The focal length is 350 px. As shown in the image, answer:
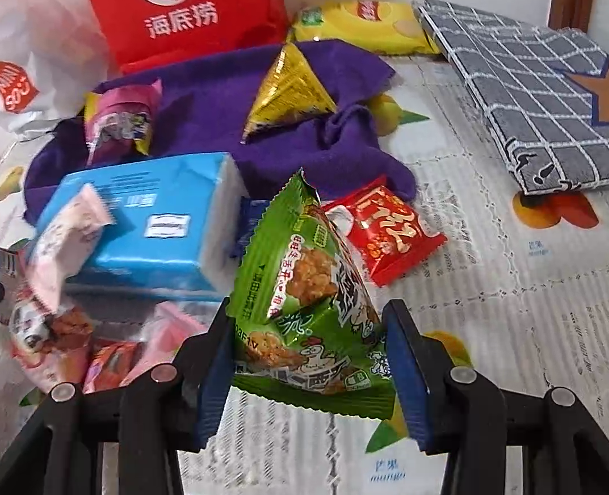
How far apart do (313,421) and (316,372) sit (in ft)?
0.263

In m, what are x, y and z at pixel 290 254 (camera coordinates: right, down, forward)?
(-0.004, 0.002, 0.097)

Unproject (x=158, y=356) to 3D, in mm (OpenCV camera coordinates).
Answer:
(-79, 61, 173)

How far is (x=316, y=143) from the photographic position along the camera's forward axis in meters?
0.267

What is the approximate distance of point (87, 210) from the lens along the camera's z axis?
0.595 feet

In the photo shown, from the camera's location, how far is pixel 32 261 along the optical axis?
0.177m

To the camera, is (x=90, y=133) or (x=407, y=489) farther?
(x=90, y=133)

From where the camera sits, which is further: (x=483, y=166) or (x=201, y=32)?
(x=201, y=32)

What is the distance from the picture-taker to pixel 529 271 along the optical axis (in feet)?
0.644

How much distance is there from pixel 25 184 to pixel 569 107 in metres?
0.570

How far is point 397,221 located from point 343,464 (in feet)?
0.475

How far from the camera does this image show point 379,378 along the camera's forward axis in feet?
0.408

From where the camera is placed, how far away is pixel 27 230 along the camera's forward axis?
29.5 cm

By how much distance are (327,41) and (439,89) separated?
135 millimetres

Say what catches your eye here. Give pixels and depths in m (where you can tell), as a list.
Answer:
- blue tissue pack [159,230]: 0.185 m
- green triangular snack pack [312,315]: 0.092 m
- purple cloth [306,150]

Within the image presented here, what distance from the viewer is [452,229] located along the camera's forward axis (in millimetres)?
225

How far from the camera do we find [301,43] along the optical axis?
347 mm

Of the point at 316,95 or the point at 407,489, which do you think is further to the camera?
the point at 316,95
